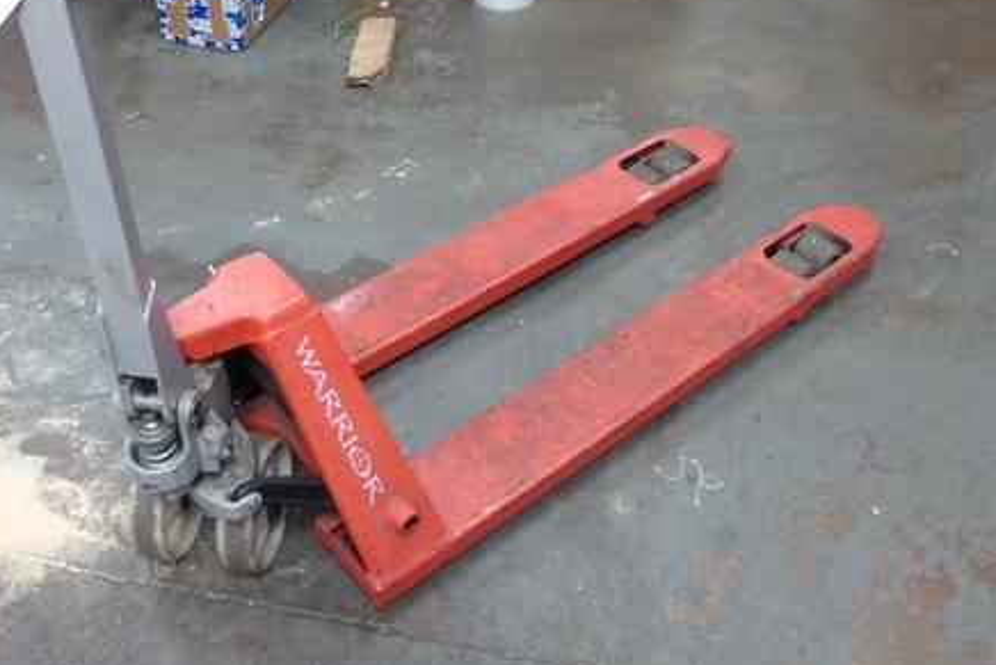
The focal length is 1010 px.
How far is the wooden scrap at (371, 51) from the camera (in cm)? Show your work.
Endpoints: (379, 15), (365, 86)
Real size ≈ 20.0 cm
Apparent size = sqrt((379 - 365)^2 + (86 - 15)^2) = 72 px
Distance = focal length * real size / apparent size = 1010 * 20.0 / 72 = 280.6 cm
